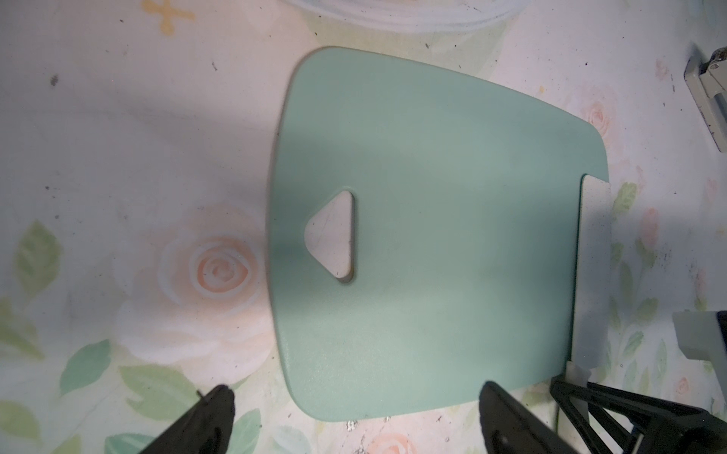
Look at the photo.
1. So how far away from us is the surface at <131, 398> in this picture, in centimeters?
13
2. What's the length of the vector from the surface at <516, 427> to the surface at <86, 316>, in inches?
7
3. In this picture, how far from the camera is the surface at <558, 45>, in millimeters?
243
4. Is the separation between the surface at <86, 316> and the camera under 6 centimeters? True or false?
false
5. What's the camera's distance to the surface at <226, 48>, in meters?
0.14
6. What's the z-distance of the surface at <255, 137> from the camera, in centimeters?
15
